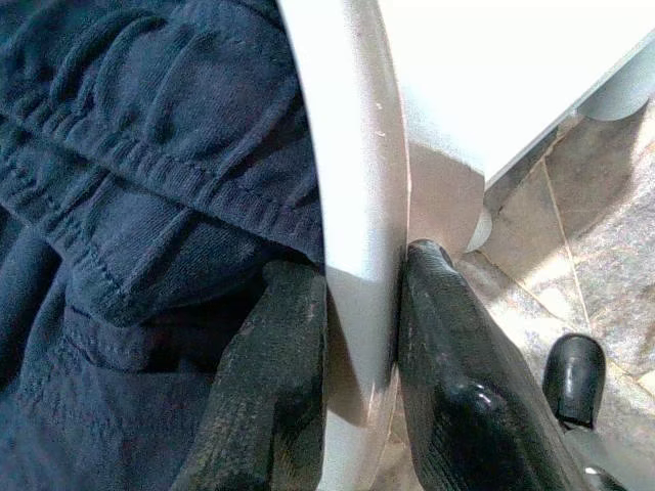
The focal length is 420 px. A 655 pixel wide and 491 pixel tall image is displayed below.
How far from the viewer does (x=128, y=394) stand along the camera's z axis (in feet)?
0.318

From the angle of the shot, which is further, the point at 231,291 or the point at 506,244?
the point at 506,244

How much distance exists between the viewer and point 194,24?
0.092m

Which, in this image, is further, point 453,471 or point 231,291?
point 231,291

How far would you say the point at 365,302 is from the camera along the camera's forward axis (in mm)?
83

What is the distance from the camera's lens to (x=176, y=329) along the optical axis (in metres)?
0.099

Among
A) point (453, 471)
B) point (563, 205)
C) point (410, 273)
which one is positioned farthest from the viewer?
point (563, 205)

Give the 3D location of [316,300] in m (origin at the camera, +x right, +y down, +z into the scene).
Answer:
(-0.002, 0.011, 0.077)

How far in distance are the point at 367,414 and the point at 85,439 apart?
67mm

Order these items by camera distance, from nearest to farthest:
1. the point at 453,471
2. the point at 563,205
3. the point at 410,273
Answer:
the point at 453,471
the point at 410,273
the point at 563,205

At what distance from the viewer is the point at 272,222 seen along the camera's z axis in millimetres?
88

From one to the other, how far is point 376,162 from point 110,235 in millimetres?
60

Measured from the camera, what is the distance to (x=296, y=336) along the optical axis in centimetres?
6.8

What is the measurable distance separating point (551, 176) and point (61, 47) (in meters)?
0.611

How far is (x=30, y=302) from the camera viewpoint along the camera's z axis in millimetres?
112

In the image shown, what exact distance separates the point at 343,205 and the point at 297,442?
0.138 ft

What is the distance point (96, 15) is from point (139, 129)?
3.5 cm

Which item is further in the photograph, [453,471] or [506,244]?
[506,244]

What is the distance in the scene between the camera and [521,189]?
0.592 meters

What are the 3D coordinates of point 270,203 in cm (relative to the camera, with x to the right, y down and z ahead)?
(-1.3, -0.8, 8.9)

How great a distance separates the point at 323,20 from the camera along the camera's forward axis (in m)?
0.075

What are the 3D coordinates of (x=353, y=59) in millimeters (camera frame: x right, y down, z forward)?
(4, -34, 76)
